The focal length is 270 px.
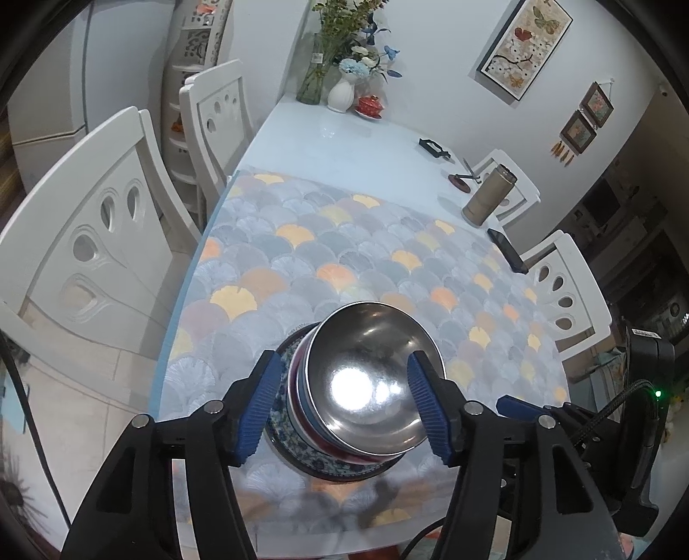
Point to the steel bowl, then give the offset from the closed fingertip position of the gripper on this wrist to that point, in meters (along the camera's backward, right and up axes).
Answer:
(366, 379), offset (-0.060, 0.019, -0.034)

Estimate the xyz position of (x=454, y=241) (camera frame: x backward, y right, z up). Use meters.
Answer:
(-0.535, 0.246, 0.102)

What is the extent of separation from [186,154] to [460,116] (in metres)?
1.210

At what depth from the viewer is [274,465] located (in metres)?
0.210

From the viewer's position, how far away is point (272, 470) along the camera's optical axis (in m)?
0.207

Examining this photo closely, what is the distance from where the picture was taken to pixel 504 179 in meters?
0.521

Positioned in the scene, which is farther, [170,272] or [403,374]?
[170,272]

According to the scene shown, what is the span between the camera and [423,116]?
923 millimetres

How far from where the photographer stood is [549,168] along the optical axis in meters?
1.046

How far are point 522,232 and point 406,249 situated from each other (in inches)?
60.75

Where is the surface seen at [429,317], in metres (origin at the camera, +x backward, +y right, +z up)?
(-0.387, 0.133, -0.045)

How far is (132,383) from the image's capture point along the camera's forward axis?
0.278 metres

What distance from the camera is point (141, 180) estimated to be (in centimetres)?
29.9

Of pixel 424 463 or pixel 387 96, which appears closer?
pixel 424 463

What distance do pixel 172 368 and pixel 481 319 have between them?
47.3cm

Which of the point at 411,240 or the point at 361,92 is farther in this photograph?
the point at 361,92

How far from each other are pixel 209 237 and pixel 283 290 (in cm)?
13.0

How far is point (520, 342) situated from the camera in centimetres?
43.7
